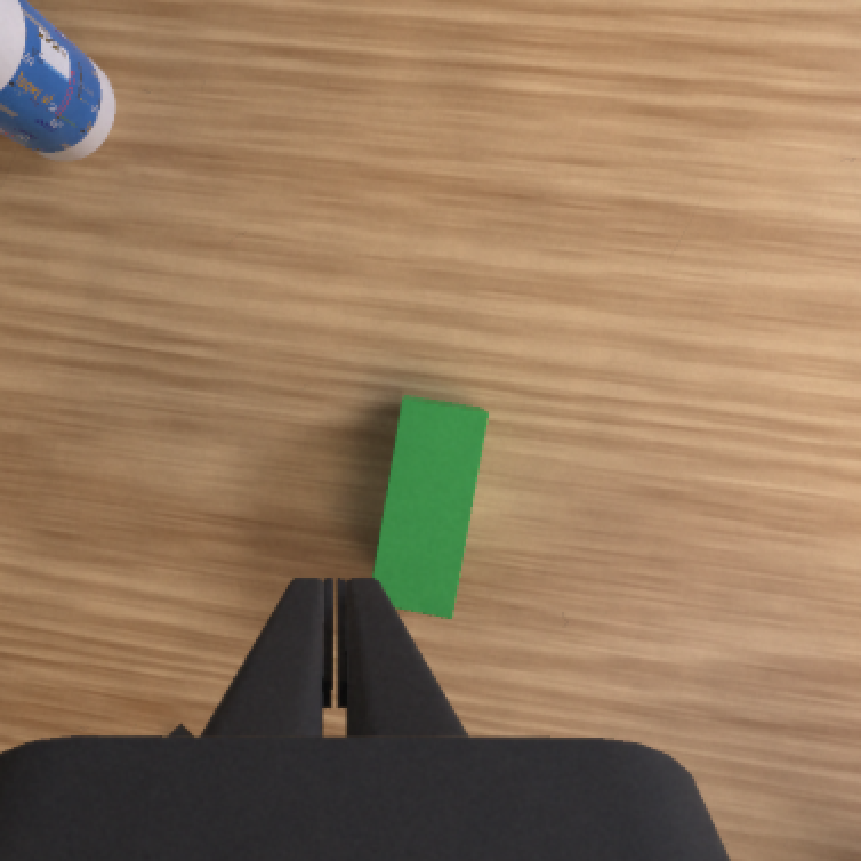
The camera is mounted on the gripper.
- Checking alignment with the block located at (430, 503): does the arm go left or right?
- The block located at (430, 503)? right.
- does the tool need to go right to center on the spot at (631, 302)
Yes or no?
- Yes.
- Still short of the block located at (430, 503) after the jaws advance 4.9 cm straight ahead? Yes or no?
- Yes.
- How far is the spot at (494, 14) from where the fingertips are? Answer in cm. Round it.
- 26 cm from the fingertips.
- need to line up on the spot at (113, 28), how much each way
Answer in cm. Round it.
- You'd go 9 cm to the left and 10 cm up.
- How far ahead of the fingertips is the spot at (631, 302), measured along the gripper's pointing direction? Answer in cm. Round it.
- Estimated 17 cm.
